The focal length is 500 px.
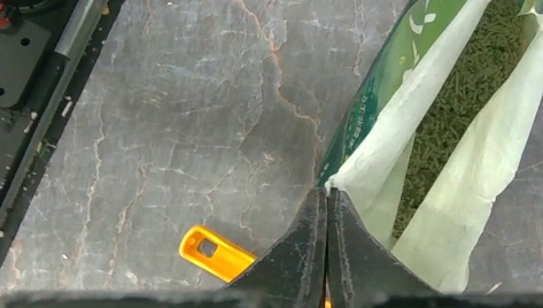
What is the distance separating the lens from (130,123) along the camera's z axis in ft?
1.24

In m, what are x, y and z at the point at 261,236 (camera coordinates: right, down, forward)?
(-0.006, 0.058, 0.356)

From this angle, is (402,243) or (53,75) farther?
(53,75)

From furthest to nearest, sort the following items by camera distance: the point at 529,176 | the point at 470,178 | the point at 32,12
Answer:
the point at 32,12, the point at 529,176, the point at 470,178

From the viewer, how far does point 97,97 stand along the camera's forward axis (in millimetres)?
382

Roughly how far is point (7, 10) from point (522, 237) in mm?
410

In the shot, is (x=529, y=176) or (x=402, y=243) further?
(x=529, y=176)

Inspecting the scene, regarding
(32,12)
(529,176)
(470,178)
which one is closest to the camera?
(470,178)

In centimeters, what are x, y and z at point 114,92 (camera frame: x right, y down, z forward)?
(-11.5, -4.6, 38.2)

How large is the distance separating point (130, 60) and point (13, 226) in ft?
0.47

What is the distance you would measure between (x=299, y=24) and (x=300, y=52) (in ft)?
0.08

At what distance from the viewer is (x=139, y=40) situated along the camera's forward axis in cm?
38.9

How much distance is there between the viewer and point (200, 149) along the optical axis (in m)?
0.37

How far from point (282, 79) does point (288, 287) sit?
307mm

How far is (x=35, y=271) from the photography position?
36.0 cm

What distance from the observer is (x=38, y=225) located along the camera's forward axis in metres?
0.37

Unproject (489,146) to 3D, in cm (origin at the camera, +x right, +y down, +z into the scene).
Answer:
(6.2, -0.2, 13.5)

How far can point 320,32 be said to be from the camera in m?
0.38

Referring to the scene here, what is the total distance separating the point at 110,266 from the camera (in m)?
0.36

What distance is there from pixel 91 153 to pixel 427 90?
29.2 cm

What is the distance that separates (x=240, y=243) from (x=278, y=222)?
1.18 inches

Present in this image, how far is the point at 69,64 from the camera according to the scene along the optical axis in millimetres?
388
